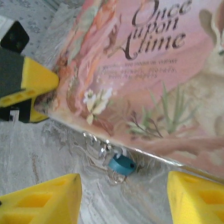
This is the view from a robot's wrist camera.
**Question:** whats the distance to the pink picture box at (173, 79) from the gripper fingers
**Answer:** It's 6.0 centimeters.

